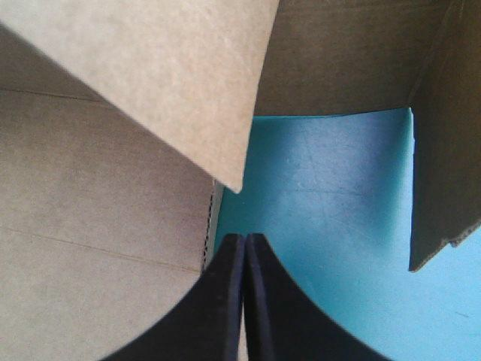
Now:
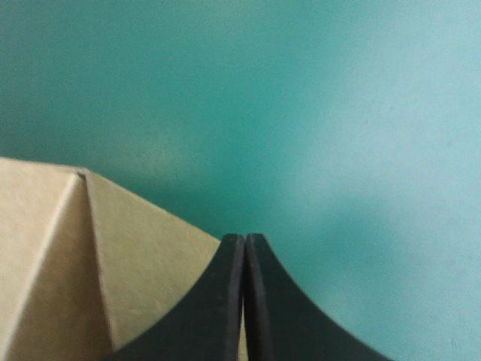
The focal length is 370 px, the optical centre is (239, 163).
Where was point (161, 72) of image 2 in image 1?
out of view
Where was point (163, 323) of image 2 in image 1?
on the gripper
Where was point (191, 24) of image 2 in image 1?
out of view
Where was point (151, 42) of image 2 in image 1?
out of view
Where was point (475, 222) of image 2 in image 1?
out of view
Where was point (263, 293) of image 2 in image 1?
on the gripper
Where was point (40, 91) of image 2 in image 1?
out of view
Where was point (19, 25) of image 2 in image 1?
out of view
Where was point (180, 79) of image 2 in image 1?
out of view
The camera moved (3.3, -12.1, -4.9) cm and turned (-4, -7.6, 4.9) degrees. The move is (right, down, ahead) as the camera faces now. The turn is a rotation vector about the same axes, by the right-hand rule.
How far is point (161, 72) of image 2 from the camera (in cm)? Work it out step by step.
Match in image 1: out of view, so can't triangulate
Depth by eye ~ 32.2 cm
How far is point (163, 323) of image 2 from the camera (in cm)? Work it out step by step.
Match in image 1: it moves with the camera, so can't triangulate
Depth by eye ~ 7.0 cm
